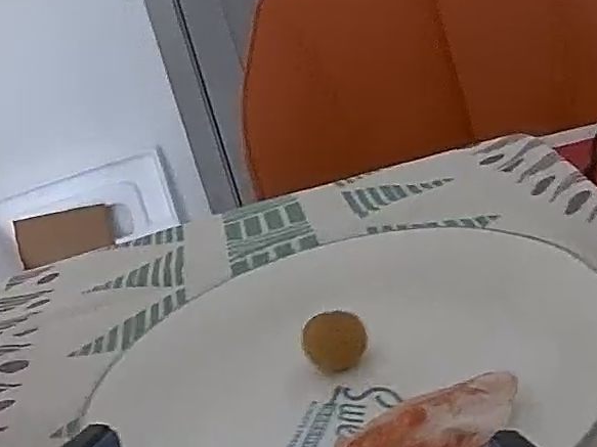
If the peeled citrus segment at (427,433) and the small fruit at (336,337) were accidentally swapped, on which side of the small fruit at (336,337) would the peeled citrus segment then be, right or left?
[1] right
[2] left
2
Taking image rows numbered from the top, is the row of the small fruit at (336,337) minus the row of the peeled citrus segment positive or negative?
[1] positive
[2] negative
2
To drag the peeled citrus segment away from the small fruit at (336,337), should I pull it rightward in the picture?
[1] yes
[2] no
1
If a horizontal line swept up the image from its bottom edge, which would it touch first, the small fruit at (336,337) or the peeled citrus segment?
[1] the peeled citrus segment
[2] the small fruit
1
